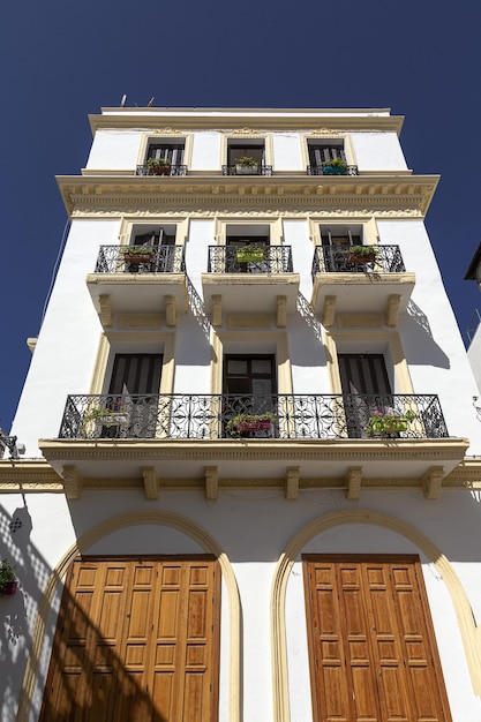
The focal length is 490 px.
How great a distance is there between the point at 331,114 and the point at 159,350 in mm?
11397

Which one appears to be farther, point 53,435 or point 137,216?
point 137,216

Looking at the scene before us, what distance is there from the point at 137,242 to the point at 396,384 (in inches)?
316

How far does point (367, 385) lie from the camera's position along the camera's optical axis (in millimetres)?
11211

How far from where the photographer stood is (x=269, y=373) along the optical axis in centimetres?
1156

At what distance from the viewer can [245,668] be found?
7879mm

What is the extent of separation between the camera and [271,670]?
784 centimetres

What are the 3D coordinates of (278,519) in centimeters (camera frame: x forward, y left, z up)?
(921, -72, -298)

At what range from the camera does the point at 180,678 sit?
25.7 feet

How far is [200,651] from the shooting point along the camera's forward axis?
8.05 metres

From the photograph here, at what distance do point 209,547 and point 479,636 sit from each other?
15.4 ft

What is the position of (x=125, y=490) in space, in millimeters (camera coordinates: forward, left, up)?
(9578, 2256, -2538)

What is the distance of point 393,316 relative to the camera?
461 inches

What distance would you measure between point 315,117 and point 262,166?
343cm

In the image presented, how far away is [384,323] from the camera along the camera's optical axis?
38.7ft

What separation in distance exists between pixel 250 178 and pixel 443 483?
9.74m

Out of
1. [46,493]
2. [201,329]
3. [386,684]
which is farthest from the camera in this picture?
[201,329]

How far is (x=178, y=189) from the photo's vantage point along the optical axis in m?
14.4

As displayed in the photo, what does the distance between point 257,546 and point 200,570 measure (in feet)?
3.66

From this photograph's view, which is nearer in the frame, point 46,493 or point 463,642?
point 463,642

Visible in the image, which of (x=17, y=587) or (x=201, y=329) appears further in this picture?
(x=201, y=329)

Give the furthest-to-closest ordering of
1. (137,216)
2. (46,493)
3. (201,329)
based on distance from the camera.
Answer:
(137,216), (201,329), (46,493)

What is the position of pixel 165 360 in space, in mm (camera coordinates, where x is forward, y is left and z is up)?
(11219, 1717, 13)
